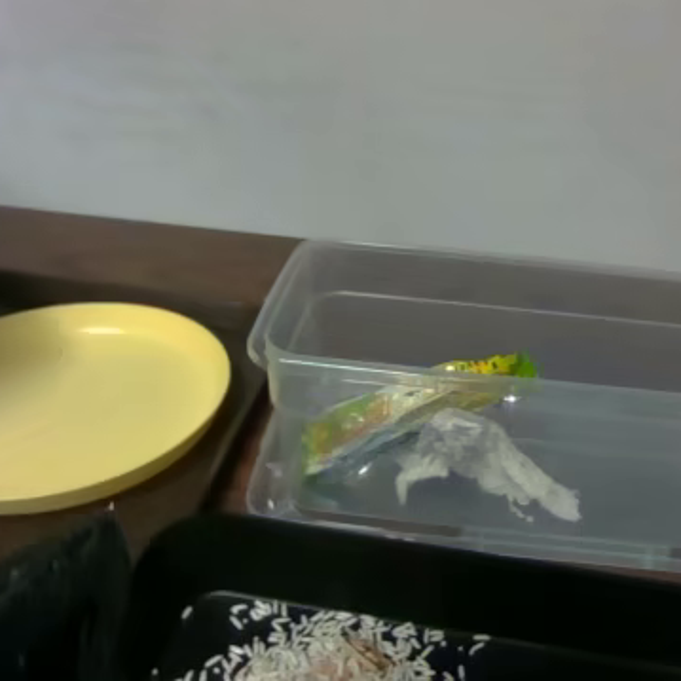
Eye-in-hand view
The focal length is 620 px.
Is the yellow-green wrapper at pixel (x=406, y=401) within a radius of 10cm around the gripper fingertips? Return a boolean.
false
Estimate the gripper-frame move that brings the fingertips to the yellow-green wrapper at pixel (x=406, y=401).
0.6cm to the left, 7.1cm down, 17.0cm forward
